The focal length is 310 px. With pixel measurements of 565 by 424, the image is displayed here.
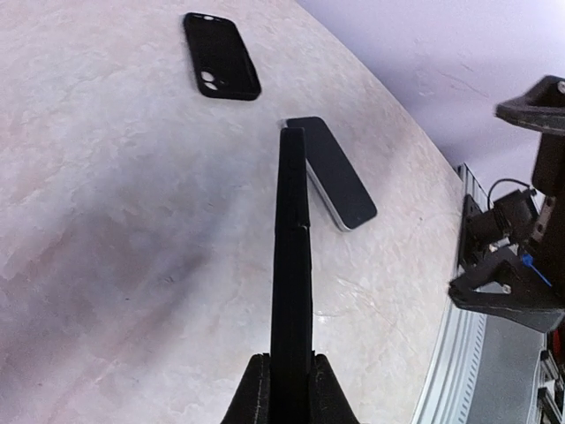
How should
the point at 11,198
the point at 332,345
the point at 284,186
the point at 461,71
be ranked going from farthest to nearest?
the point at 461,71
the point at 332,345
the point at 11,198
the point at 284,186

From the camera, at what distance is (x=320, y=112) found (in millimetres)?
405

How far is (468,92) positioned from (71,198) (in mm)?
708

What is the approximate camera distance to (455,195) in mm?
553

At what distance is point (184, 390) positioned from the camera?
18.7 centimetres

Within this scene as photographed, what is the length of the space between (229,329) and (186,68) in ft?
0.889

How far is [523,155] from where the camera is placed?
22.41 inches

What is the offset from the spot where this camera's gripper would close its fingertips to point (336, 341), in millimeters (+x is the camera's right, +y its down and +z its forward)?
(48, 69, 178)

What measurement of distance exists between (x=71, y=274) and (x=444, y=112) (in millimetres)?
722

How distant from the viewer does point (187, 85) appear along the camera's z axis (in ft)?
0.985

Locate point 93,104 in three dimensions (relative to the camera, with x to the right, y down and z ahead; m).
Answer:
(-0.172, -0.097, 0.233)

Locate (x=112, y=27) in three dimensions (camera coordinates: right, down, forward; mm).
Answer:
(-196, -211, 276)

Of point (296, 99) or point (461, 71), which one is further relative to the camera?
point (461, 71)

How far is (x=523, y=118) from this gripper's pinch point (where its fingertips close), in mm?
131

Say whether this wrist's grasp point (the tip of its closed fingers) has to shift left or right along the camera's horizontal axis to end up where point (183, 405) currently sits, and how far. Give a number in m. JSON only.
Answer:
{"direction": "left", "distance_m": 0.072}

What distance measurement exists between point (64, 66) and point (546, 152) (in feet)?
1.294

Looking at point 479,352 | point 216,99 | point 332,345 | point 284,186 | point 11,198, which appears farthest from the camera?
point 479,352

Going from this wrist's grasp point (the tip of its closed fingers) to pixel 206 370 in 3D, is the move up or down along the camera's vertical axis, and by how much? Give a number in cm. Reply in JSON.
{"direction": "down", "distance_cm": 6.4}

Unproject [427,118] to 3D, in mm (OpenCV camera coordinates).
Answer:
(331, -216, 645)

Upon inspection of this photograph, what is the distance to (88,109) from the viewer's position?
22.9 cm

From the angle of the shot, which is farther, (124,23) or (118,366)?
(124,23)

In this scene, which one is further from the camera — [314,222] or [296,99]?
[296,99]

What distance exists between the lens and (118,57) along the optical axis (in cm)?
26.6

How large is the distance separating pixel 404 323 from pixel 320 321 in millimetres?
125

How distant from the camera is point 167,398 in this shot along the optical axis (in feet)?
0.587

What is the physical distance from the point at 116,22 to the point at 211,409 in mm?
401

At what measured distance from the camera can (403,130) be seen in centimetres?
53.1
